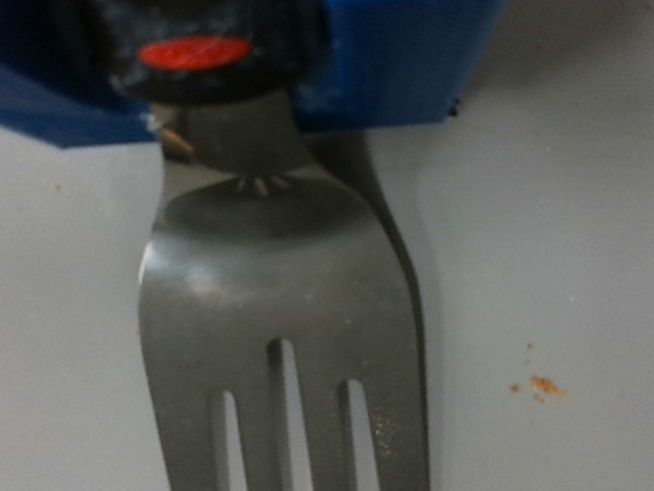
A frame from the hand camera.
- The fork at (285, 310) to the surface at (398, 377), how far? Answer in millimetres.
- 21 millimetres
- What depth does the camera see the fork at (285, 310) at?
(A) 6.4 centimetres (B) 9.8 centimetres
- (B) 9.8 centimetres
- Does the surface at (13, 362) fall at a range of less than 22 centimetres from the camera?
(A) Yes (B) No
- (A) Yes
